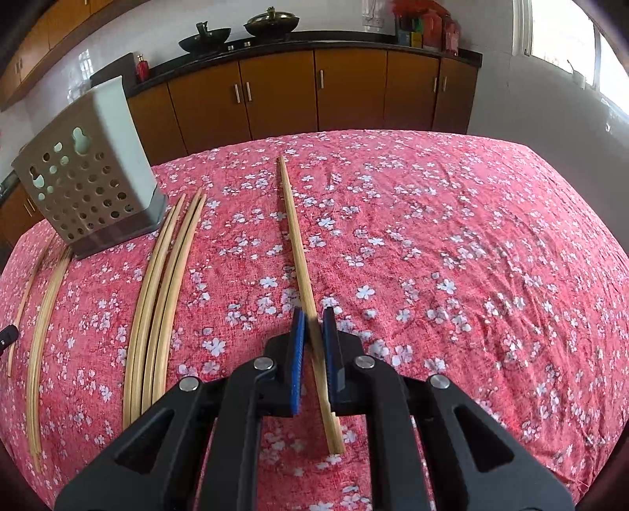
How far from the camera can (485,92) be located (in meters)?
1.06

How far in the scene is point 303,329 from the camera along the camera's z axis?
108 millimetres

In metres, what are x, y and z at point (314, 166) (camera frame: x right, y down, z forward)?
(0.000, -0.094, 0.243)

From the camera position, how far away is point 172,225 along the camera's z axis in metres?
0.19

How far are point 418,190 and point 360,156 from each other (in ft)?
0.27

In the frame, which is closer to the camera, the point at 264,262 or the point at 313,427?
the point at 313,427

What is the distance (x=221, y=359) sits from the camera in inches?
4.64

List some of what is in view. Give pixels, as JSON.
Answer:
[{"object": "window", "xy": [570, 39]}]

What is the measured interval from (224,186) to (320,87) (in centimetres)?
119.0

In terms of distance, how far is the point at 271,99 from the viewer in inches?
42.16

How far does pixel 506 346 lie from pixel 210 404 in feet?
0.52

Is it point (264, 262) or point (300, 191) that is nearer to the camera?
point (264, 262)

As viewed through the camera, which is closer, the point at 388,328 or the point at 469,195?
the point at 388,328

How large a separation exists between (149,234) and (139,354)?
0.393ft

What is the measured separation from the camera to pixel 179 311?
0.449 ft

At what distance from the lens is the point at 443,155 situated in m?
0.27

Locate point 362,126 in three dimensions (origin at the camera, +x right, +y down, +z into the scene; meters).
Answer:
(0.295, -0.780, 1.306)

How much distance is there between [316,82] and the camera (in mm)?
1048
